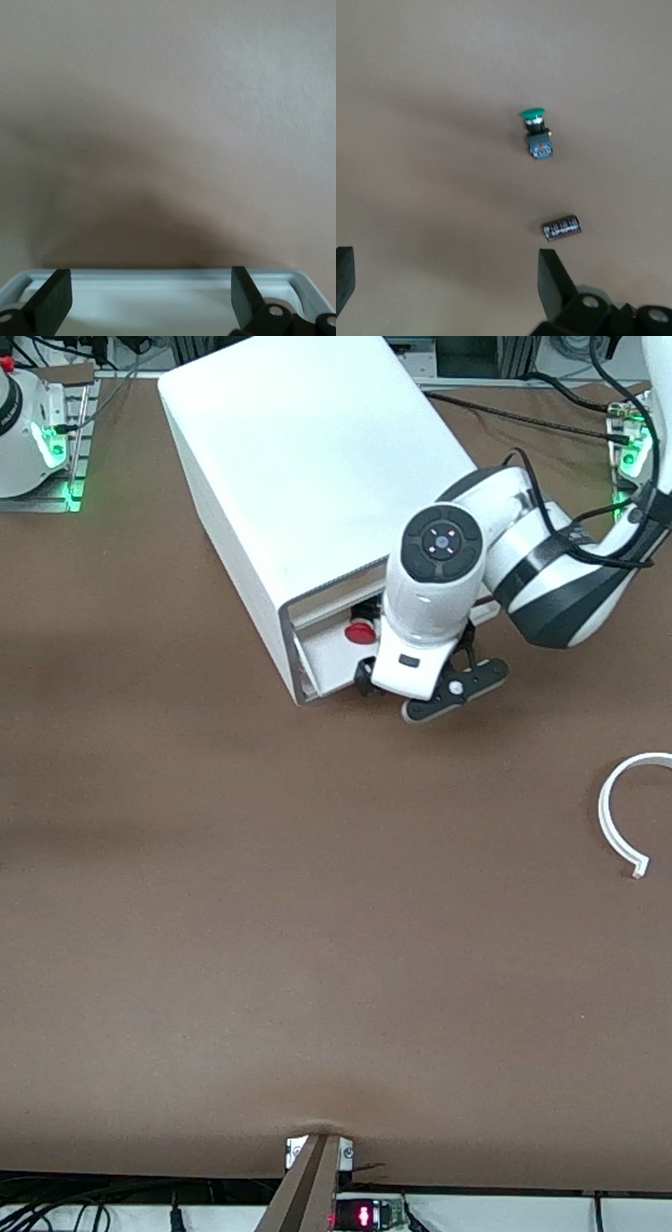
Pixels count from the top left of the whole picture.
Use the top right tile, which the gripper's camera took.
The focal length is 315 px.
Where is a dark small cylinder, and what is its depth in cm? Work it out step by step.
Position in the image: (562, 228)
Endpoints: (544, 233), (579, 222)
Size in pixels = sqrt((579 - 544)**2 + (233 - 222)**2) = 37 px
Real size ~ 6.2 cm
Depth = focal length * real size / size in pixels = 315 * 6.2 / 37 = 52.8 cm
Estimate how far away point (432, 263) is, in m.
0.595
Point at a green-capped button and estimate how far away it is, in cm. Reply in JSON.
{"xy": [537, 136], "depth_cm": 50.1}
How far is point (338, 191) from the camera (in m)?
0.579
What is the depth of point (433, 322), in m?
0.623
